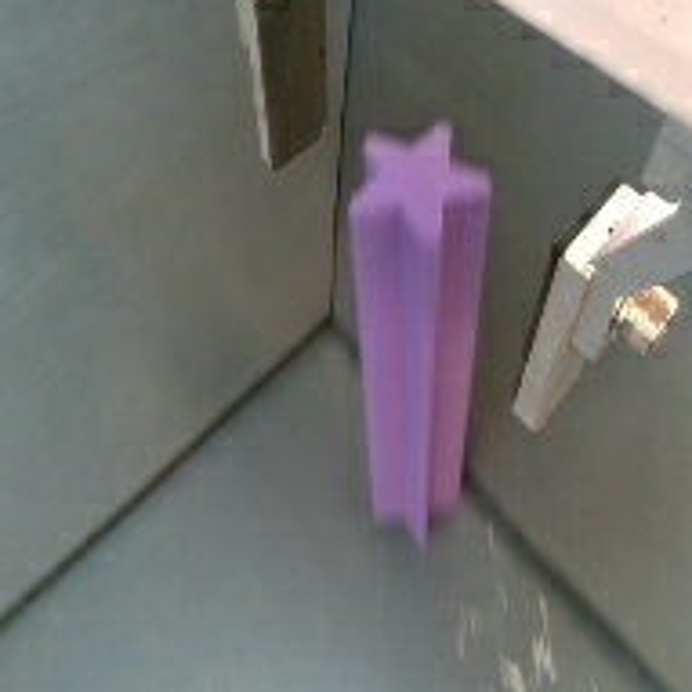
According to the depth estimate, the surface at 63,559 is 28.2 centimetres from the camera.
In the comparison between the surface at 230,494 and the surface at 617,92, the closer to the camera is the surface at 617,92.
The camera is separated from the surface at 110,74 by 28.8 centimetres.
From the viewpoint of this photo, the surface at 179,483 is 30.5 centimetres away.
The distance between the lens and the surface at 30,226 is 27.3 centimetres.
